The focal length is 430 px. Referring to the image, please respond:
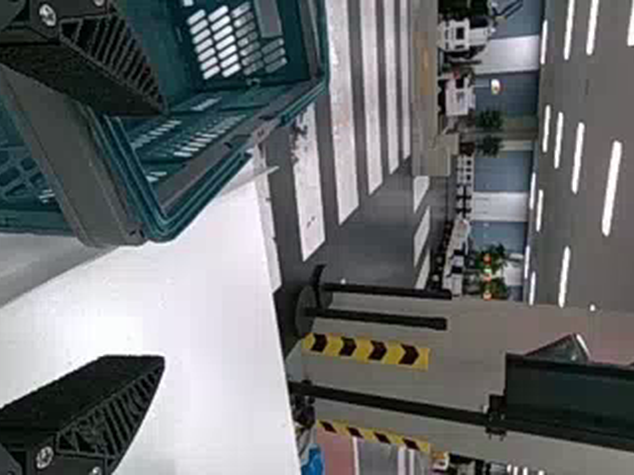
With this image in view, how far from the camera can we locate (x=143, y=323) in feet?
1.42

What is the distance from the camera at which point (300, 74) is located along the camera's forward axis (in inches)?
16.45

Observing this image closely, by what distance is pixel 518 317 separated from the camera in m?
2.80

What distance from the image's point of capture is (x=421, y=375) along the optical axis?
2531 millimetres

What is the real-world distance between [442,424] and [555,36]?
11169mm

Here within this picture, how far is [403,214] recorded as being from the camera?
236.95 inches

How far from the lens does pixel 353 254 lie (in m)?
3.79

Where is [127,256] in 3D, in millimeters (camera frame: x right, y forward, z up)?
(-178, 408, -18)

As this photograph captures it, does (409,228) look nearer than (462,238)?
Yes

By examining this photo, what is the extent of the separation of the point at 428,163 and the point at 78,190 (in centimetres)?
677.3

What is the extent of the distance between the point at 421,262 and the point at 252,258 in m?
7.74

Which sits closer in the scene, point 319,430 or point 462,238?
point 319,430

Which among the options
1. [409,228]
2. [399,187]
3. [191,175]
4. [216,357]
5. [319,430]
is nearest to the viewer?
[191,175]

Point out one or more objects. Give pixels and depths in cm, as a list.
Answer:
- crate [193, 189]: 24.8 cm

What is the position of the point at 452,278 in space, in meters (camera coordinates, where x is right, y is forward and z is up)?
(3.088, 9.727, -0.925)

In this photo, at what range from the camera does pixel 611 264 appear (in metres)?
5.42

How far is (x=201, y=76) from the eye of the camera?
17.89 inches

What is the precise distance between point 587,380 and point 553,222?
926.6 cm
